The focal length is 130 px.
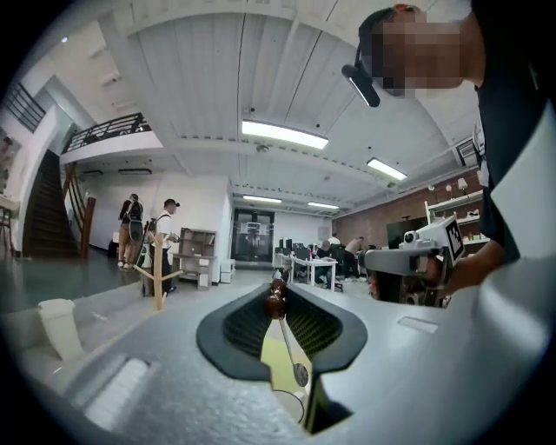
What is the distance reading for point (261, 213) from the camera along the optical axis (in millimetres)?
6029

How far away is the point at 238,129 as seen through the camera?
207.1 cm

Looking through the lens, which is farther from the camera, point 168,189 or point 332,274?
point 168,189

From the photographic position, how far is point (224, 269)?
3.346m

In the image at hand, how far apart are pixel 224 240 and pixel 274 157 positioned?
111.94 inches

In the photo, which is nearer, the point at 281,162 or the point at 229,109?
the point at 229,109

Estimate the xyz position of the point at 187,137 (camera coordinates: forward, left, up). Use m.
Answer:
(2.129, 1.890, 1.745)

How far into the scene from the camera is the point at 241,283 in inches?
134.67

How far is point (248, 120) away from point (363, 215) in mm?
5721

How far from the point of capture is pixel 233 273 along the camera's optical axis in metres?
3.808

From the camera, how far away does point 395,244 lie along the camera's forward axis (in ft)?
10.553

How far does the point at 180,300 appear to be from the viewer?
1.792 m

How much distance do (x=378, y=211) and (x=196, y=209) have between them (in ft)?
20.985

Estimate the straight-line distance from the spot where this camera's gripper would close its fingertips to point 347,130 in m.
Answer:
2.818

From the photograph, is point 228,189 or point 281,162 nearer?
point 281,162

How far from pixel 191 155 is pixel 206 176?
0.922 meters

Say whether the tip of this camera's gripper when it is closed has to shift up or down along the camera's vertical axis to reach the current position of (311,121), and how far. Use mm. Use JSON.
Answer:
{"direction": "up", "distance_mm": 1751}

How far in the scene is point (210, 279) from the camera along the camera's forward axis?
286.2cm

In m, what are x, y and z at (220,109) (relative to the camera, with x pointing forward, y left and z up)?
(1.612, 0.925, 1.800)

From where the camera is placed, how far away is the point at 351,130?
6.342ft

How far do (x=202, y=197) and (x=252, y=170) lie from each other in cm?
161.2

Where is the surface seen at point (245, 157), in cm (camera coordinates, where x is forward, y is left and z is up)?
(294.8, 79.3, 154.8)

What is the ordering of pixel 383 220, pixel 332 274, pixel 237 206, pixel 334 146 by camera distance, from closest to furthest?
pixel 334 146, pixel 332 274, pixel 383 220, pixel 237 206

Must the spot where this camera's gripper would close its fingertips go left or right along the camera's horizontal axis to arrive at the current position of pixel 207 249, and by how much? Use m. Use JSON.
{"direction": "left", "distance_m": 1.816}

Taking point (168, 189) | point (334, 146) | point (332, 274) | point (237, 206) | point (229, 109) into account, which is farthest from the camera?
point (237, 206)

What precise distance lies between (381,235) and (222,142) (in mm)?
5849

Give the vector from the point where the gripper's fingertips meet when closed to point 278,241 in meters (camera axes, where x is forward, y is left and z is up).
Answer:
(5.532, -0.006, -0.808)
